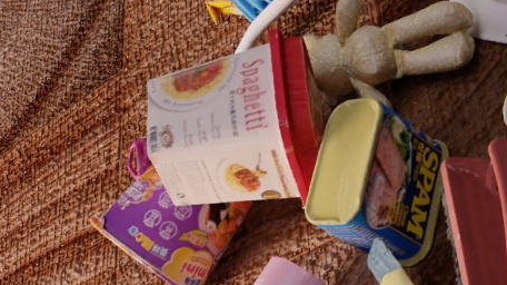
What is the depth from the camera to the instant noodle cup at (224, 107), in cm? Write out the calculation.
Opposite edges: (146, 117), (325, 117)
Actual size across the line of sight ≈ 13.7 cm
Size in pixels = 325 - 146 = 179 px
Focal length ≈ 1020 px
Distance = focal length × actual size / size in pixels = 1020 × 13.7 / 179 = 78.1 cm
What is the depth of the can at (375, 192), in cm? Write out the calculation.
Opposite edges: (394, 111), (355, 247)
Actual size across the line of sight ≈ 10.2 cm
Size in pixels = √((394 - 355)² + (247 - 111)²) = 141 px
Distance = focal length × actual size / size in pixels = 1020 × 10.2 / 141 = 73.8 cm
